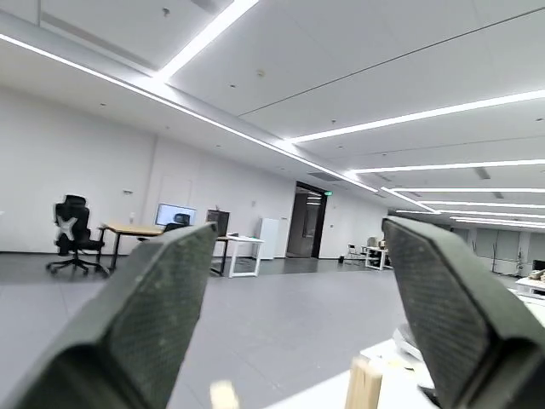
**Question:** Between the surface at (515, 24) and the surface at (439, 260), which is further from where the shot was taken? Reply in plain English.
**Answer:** The surface at (515, 24) lies farther out.

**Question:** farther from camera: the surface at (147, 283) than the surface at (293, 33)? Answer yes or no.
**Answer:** No

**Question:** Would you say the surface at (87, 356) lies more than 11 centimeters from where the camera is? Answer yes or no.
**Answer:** No

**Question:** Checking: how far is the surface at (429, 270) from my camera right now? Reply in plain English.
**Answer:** 6.7 centimeters, roughly.

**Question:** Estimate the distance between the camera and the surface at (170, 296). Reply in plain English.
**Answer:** Roughly 6.8 centimeters.

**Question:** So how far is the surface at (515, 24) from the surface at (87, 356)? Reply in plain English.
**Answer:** Looks like 257.6 centimeters.

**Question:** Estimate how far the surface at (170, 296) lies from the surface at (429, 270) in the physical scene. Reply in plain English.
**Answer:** Around 6.8 centimeters, point to point.

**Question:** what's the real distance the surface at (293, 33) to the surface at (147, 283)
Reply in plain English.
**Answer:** The distance is about 245.8 centimeters.

